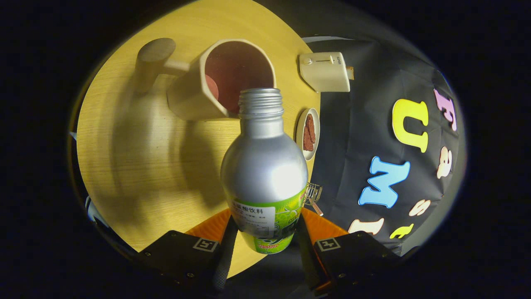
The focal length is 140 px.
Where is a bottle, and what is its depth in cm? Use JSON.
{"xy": [264, 166], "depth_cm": 7.5}
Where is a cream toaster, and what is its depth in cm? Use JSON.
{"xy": [326, 72], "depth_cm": 34.6}
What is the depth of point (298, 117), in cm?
43.0
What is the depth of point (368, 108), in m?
0.533
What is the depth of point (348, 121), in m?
0.610
